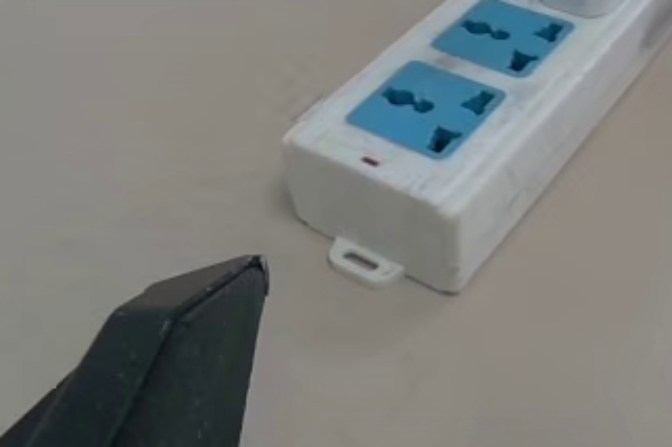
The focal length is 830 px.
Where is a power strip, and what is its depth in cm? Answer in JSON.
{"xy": [422, 159], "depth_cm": 21.0}
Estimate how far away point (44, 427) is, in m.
0.06
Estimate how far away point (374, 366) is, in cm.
21.4
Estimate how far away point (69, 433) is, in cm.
6.2
